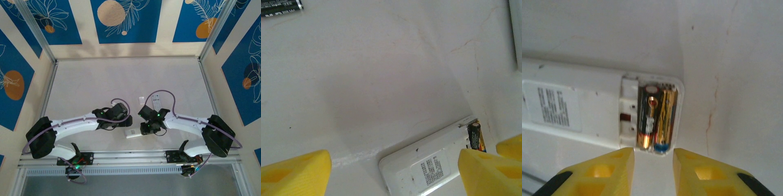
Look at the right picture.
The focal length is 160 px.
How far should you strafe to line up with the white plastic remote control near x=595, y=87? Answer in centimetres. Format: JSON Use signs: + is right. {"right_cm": -3.4}
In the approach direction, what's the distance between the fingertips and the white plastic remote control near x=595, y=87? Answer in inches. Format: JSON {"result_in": 0.7}
